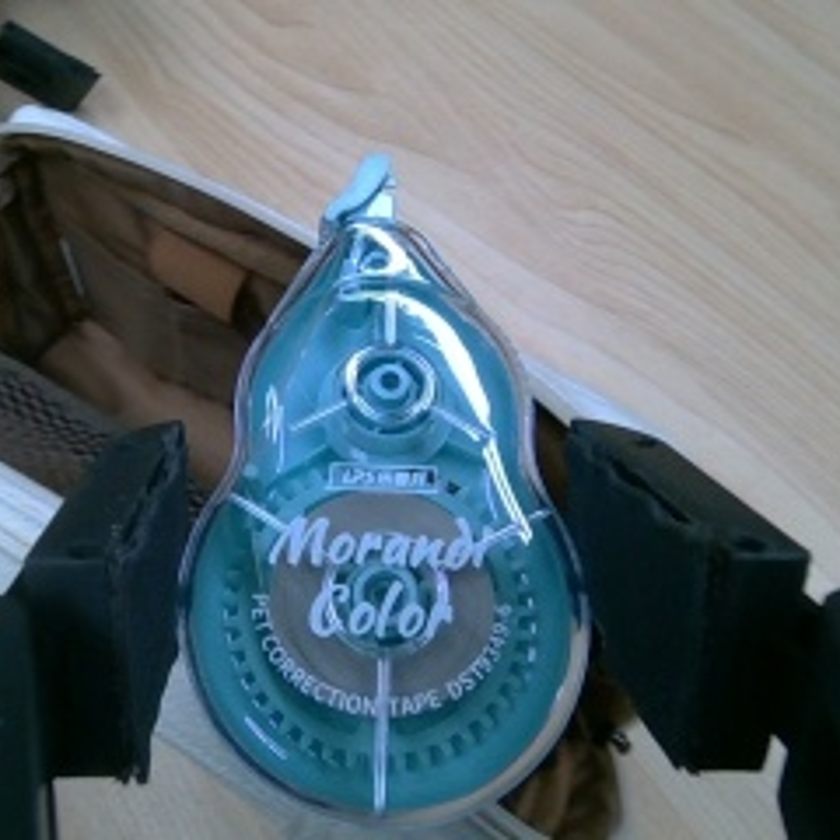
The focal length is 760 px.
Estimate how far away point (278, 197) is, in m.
0.302
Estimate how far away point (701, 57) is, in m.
0.319
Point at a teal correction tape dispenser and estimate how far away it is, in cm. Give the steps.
Pixel: (386, 621)
Edge pixels: (187, 555), (530, 454)
Span in the image = √((530 - 187)² + (555 - 454)²) = 358 px
True span ≈ 4.1 cm
Distance = focal length × true span / span in the image = 760 × 4.1 / 358 = 8.7 cm
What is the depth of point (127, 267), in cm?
21.4
